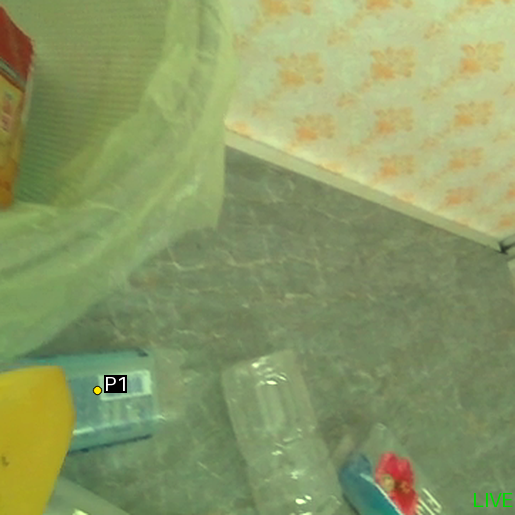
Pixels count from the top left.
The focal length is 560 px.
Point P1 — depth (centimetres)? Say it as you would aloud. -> Thirty-three centimetres
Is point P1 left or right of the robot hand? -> Left
